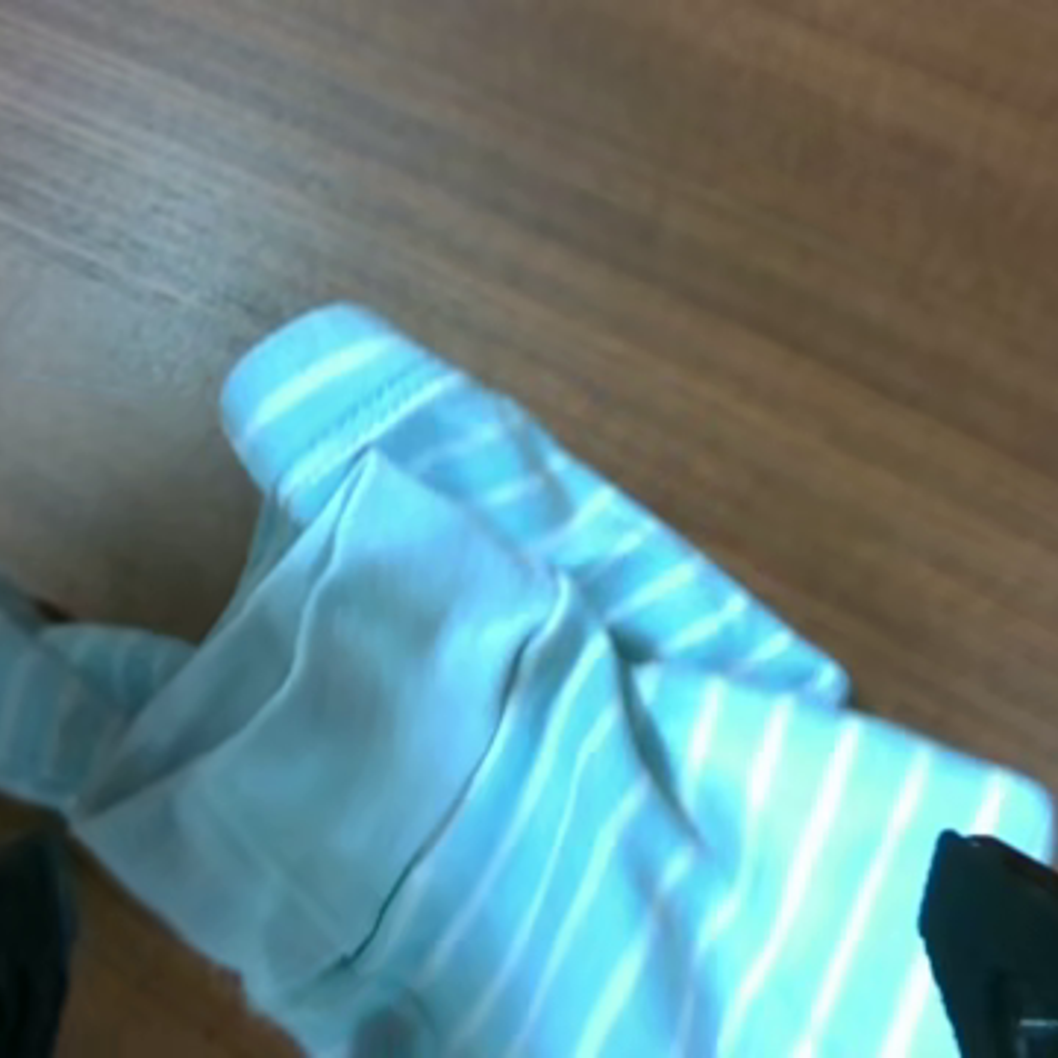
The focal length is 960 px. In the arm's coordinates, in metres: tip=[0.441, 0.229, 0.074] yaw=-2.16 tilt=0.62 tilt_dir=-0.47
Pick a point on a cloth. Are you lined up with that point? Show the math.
Cloth: at (501, 794)
Spot straight below the gripper: (542, 826)
Offset right in the image ≈ -0.006 m
Offset up in the image ≈ 0.004 m
Image right, in the arm's axes = (cos(yaw), sin(yaw)) = (cos(-2.16), sin(-2.16)) = (-0.556, -0.831)
Image up, in the arm's axes = (-sin(yaw), cos(yaw)) = (0.831, -0.556)
Move = offset right × image right + offset up × image up = -0.006 × (-0.556, -0.831) + 0.004 × (0.831, -0.556) = (0.007, 0.003) m
Goal = tip + move = (0.441, 0.229) + (0.007, 0.003) = (0.448, 0.232) m
Distance to move = √(0.007² + 0.003²) = 0.008 m
Lined up (within 0.02 m)? 0.008 < 0.02, so yes
